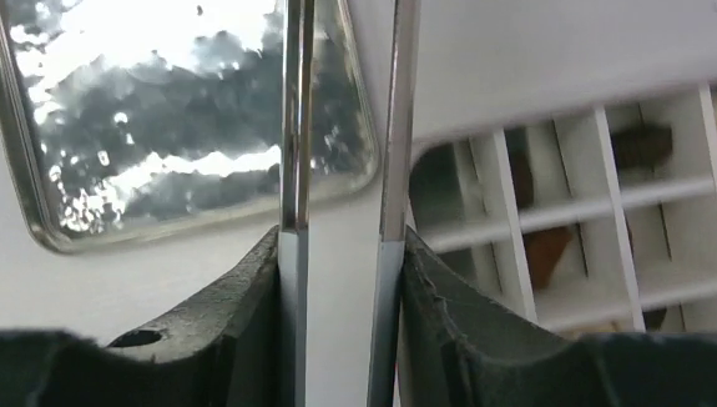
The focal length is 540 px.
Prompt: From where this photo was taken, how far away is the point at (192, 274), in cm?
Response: 28.7 centimeters

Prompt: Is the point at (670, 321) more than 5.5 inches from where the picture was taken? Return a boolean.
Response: True

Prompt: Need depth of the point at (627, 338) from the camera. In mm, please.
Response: 35 millimeters

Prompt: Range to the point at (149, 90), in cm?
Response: 27.4 centimeters

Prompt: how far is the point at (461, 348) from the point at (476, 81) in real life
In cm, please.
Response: 23.1 centimeters

